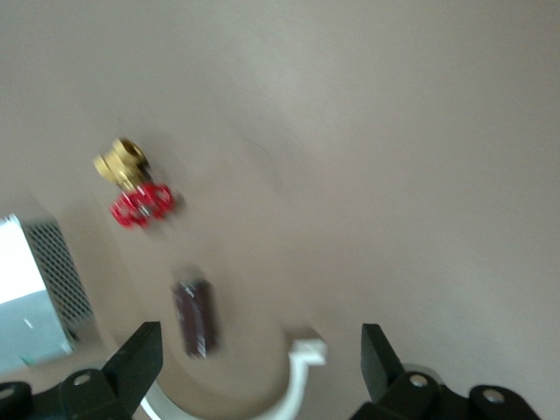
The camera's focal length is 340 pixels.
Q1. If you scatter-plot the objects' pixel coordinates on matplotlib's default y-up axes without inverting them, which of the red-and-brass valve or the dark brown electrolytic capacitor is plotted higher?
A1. the dark brown electrolytic capacitor

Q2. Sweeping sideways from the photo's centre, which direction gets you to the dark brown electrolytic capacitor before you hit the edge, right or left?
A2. left

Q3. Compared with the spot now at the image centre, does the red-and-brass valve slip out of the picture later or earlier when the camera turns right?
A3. earlier

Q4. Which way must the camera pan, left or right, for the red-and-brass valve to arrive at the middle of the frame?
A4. left

